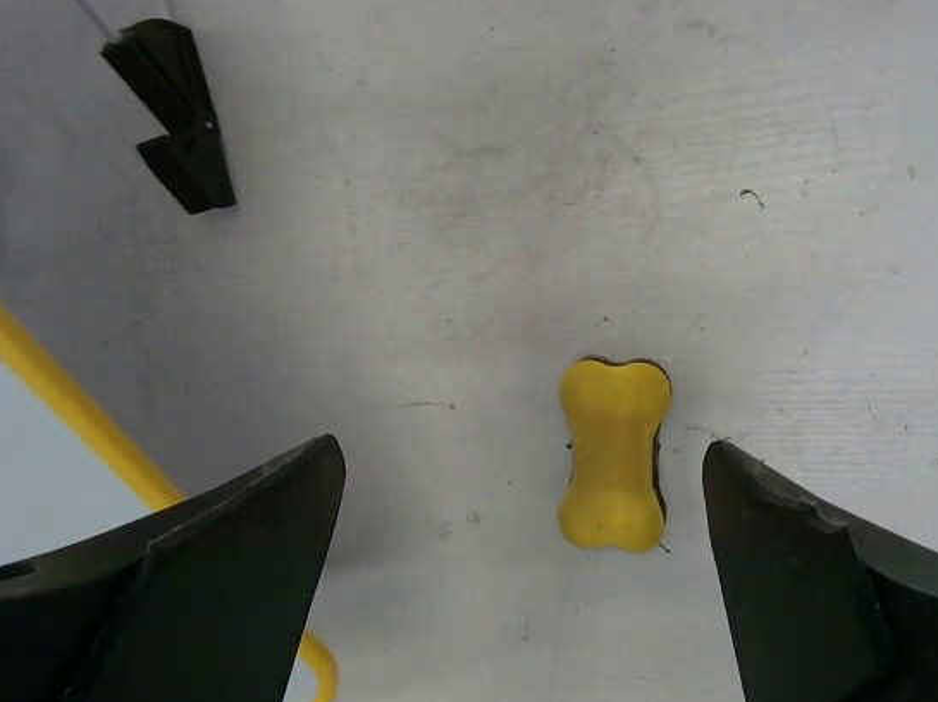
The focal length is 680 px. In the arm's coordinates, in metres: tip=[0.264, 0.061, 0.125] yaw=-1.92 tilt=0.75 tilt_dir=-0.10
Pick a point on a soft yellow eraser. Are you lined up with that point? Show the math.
Soft yellow eraser: at (615, 406)
Going straight down, the gripper lands at: (592, 381)
Error right in the picture ≈ 0.008 m
Error up in the picture ≈ -0.009 m
Picture right, in the arm's axes = (cos(yaw), sin(yaw)) = (cos(-1.92), sin(-1.92)) = (-0.342, -0.940)
Picture up, in the arm's axes = (-sin(yaw), cos(yaw)) = (0.940, -0.342)
Move = error right * picture right + error up * picture up = 0.008 * (-0.342, -0.940) + (-0.009) * (0.940, -0.342) = (-0.011, -0.004) m
Target = tip + move = (0.264, 0.061) + (-0.011, -0.004) = (0.253, 0.057) m
Length of the move = sqrt((-0.011)^2 + (-0.004)^2) = 0.012 m
Lined up (within 0.02 m)? 0.012 < 0.02, so yes
